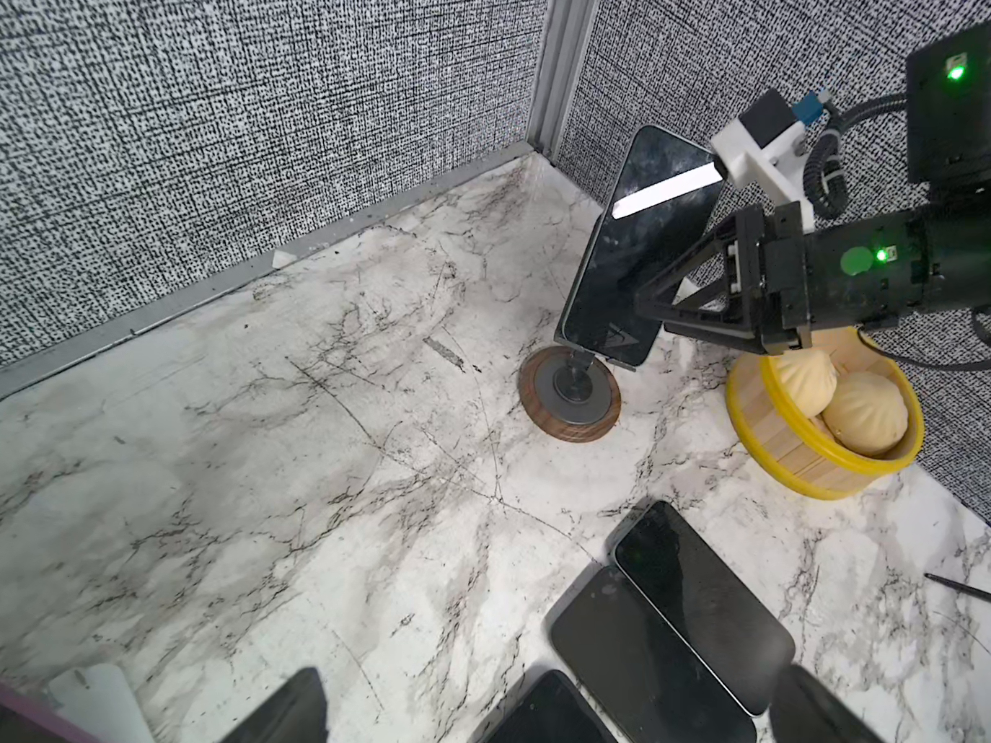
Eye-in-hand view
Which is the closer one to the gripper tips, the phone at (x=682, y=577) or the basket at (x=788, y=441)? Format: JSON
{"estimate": "phone"}
